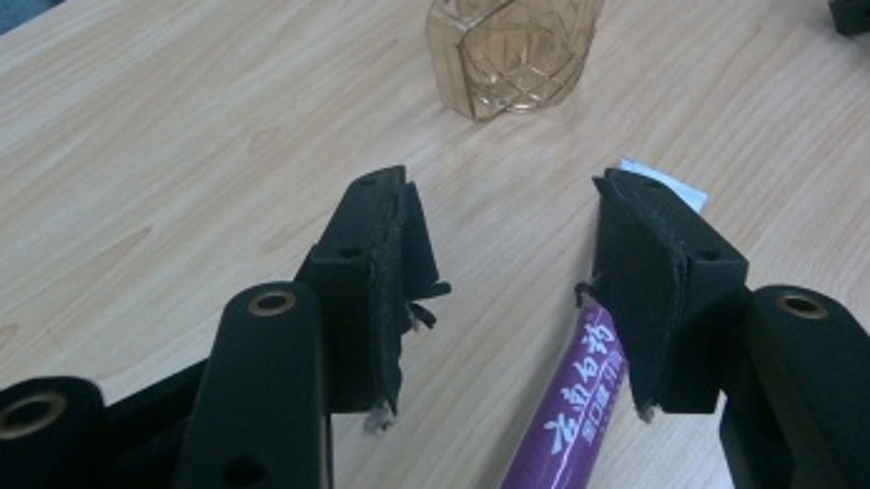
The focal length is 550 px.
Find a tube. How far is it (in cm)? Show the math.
Location: (567, 410)
Edge pixels: (544, 396), (608, 425)
Span in the image = sqrt((608 - 544)**2 + (425 - 396)**2) = 70 px
Real span ~ 2.5 cm
Depth = focal length * real span / span in the image = 550 * 2.5 / 70 = 19.6 cm
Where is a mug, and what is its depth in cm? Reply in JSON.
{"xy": [532, 1], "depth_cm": 23.6}
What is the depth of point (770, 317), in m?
0.07
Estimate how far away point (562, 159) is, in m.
0.29
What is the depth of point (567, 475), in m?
0.19
